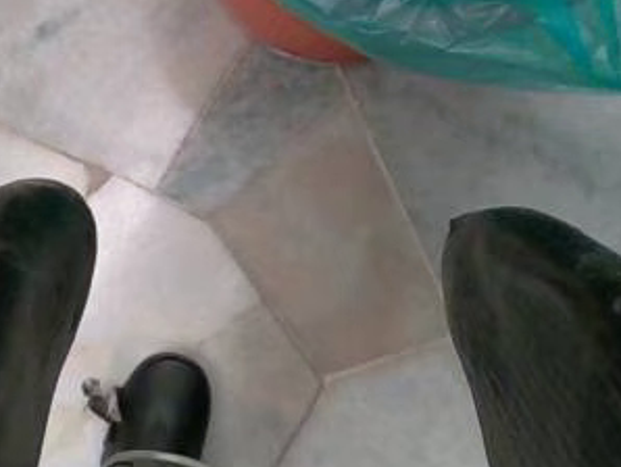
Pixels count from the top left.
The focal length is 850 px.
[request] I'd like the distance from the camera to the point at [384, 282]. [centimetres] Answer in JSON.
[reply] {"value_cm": 67.1}
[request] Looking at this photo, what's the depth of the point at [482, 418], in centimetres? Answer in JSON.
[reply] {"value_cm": 10.0}
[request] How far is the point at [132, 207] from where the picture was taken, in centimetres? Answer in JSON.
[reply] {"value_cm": 63.8}
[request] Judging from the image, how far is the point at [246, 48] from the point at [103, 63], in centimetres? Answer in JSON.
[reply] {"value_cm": 11.4}
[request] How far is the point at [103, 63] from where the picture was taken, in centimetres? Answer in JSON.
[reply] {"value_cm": 63.5}
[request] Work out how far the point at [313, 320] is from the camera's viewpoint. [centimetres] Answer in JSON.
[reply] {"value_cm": 66.1}
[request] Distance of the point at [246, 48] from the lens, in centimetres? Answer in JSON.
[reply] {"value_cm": 65.5}
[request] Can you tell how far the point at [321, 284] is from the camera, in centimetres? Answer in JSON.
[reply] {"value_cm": 66.2}
